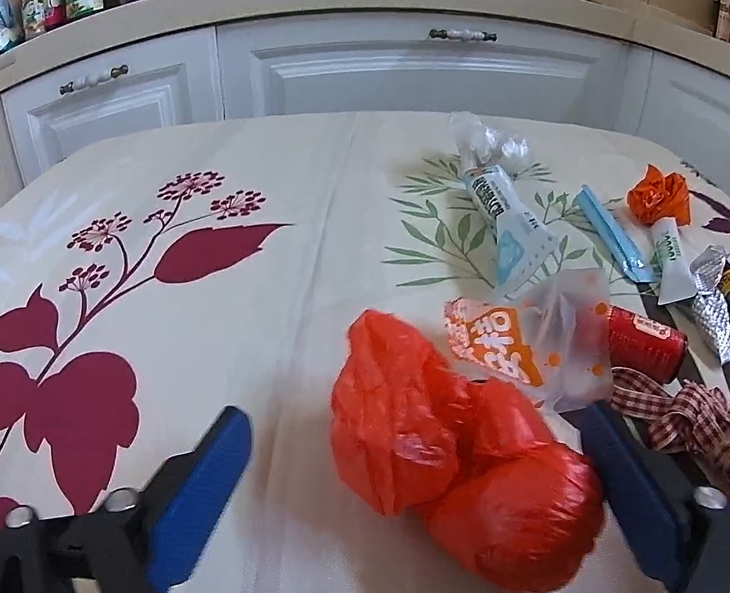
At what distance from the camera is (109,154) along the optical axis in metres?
0.409

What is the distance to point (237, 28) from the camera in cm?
51.6

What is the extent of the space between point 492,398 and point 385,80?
64.7 cm

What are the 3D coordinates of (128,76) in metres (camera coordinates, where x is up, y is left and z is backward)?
(0.323, 0.365, -0.500)

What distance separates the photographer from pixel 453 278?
0.208 m

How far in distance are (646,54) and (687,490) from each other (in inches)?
36.50

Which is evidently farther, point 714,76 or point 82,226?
point 714,76

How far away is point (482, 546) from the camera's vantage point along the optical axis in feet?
0.273

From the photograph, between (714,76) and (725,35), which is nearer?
(714,76)

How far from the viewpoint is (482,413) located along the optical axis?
0.330 ft

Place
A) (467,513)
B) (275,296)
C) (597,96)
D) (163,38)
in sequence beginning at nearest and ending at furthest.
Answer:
(467,513)
(275,296)
(163,38)
(597,96)

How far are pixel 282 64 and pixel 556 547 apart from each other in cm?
67.2

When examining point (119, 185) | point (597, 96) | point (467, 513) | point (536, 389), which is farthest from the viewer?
point (597, 96)

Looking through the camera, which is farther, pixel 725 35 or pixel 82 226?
pixel 725 35

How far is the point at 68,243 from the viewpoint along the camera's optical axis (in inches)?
10.06

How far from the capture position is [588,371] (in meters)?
0.151

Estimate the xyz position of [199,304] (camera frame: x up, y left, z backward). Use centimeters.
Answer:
(-0.4, 8.3, -20.0)

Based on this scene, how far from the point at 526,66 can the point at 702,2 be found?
26.16 inches

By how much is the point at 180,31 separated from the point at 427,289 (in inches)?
22.37

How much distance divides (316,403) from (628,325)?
5.02 inches

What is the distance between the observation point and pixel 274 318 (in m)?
0.190

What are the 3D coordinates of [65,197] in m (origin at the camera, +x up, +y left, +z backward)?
(0.093, 0.291, -0.324)

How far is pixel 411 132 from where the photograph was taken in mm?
387
